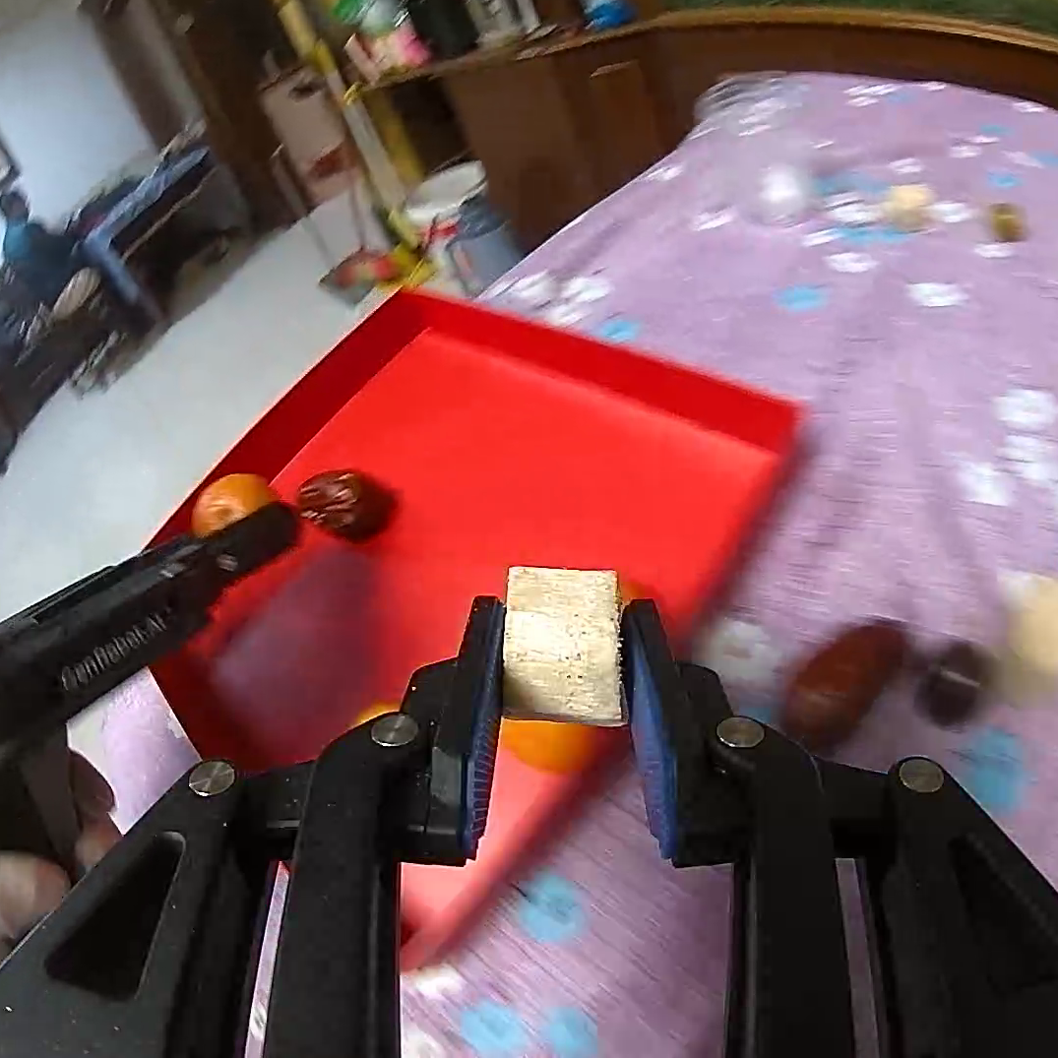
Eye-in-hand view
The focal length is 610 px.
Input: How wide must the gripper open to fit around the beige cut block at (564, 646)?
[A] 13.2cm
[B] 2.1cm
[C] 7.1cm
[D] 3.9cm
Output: [B]
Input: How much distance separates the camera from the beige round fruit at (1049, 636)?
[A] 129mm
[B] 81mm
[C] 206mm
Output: [A]
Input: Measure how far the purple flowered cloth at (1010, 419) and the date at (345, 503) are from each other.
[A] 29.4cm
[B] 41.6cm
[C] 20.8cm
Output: [A]
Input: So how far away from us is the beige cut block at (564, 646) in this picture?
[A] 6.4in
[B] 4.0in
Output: [B]
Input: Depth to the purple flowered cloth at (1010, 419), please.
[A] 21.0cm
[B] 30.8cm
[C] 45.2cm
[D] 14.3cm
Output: [A]
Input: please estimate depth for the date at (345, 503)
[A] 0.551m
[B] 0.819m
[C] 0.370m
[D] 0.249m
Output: [D]
